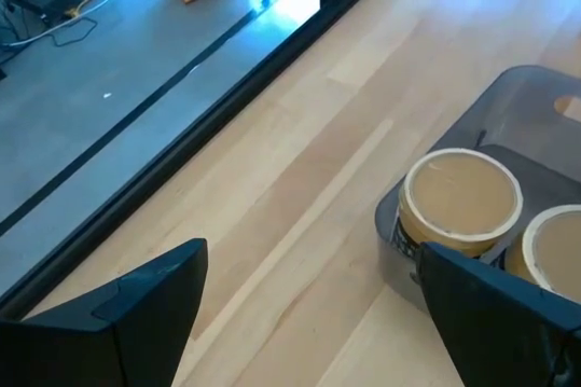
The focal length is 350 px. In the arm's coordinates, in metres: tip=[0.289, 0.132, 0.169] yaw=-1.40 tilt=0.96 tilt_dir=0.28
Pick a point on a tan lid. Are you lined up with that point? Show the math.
Tan lid: at (569, 235)
Where the gripper would land if it went straight down: (328, 360)
Error right in the picture ≈ 0.122 m
Error up in the picture ≈ 0.033 m
Picture right, in the arm's axes = (cos(yaw), sin(yaw)) = (cos(-1.40), sin(-1.40)) = (0.170, -0.985)
Picture up, in the arm's axes = (-sin(yaw), cos(yaw)) = (0.985, 0.170)
Move = error right × picture right + error up × picture up = 0.122 × (0.170, -0.985) + 0.033 × (0.985, 0.170) = (0.053, -0.115) m
New position = tip + move = (0.289, 0.132) + (0.053, -0.115) = (0.342, 0.017) m
Length of the move = √(0.053² + (-0.115)²) = 0.127 m
Lined up (within 0.02 m)? 0.127 ≥ 0.02, so no
